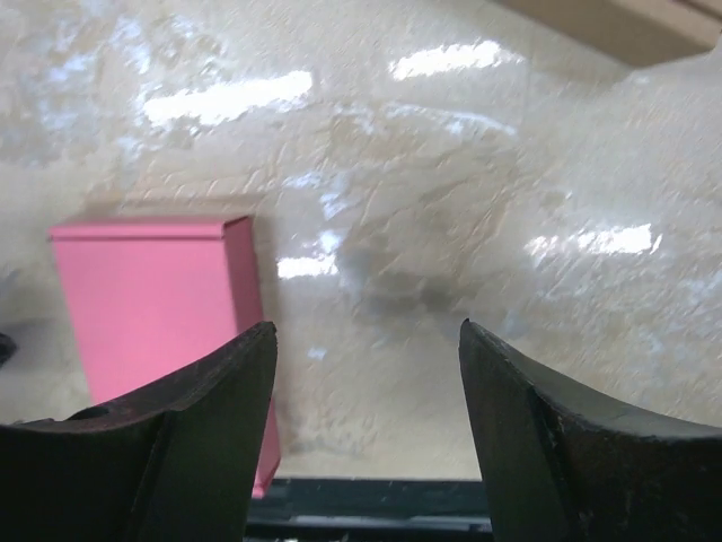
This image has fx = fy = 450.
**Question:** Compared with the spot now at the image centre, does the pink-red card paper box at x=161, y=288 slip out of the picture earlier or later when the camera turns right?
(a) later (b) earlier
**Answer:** b

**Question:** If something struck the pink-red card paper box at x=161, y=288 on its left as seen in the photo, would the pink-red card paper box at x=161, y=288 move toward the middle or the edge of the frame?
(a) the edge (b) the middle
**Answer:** b

